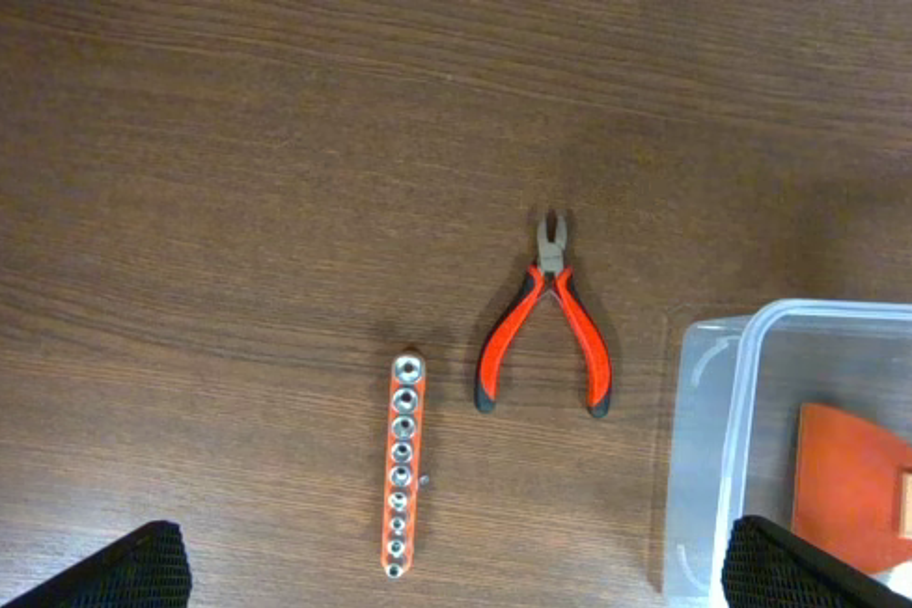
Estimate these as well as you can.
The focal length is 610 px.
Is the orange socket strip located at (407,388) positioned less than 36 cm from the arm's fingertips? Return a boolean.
True
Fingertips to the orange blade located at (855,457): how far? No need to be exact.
0.32 m
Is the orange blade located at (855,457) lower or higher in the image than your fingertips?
Higher
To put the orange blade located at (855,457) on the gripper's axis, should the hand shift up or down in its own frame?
Down
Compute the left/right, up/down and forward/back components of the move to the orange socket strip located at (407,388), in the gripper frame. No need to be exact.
0.03 m to the left, 0.09 m down and 0.20 m forward
